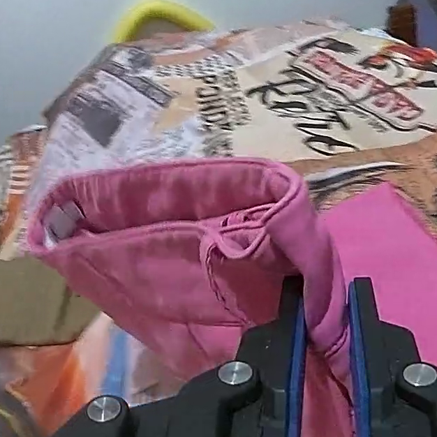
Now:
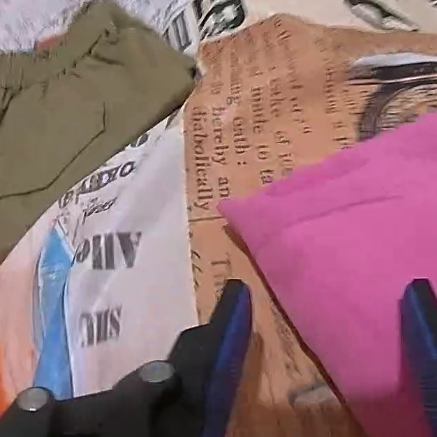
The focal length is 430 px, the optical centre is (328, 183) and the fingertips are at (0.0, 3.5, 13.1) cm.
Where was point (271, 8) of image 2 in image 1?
[251, 155]
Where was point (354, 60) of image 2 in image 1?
[304, 179]
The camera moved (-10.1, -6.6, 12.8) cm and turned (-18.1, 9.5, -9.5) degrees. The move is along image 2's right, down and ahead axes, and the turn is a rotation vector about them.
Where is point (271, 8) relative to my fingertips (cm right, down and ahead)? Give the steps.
Match in image 1: (251, 155)
Lens distortion: large, but it has little effect on this depth
With the camera's turn undone = (251, 155) rotated by (18.1, -9.5, 9.5) degrees = (183, -15)
Disparity in x = 183 − 271 = -88 px
Pixels from centre = 183 − 328 = -145 px
Depth = (focal length × move right − pixels from centre × move ahead) ÷ disparity = (430 × (-10.1) − (-145) × 12.8) ÷ (-88) = (-4343 − (-1856)) ÷ (-88) = -2487 ÷ (-88) = 28.3 cm
Right of the camera ≈ -4.0 cm
Down from the camera ≈ -12.3 cm
From the fingertips = (right, down, depth) − fingertips = (-4.0, -12.3, 28.3) − (0.0, 3.5, 13.1) = (-4.0, -15.8, 15.2) cm
Between the fingers? no
